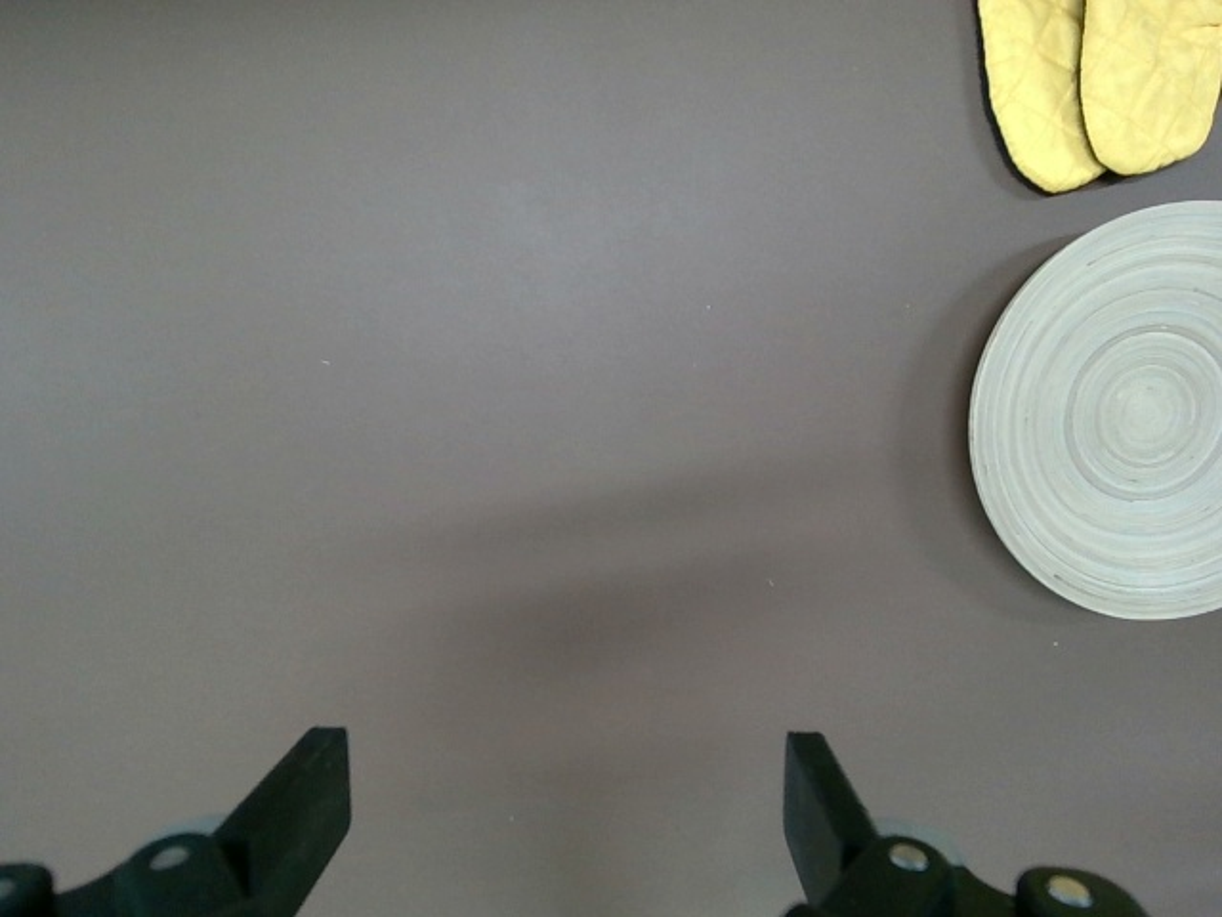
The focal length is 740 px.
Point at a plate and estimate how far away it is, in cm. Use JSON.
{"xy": [1096, 390], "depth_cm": 53.9}
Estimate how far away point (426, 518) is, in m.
0.55
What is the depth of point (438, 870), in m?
0.60
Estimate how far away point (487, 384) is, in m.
0.54
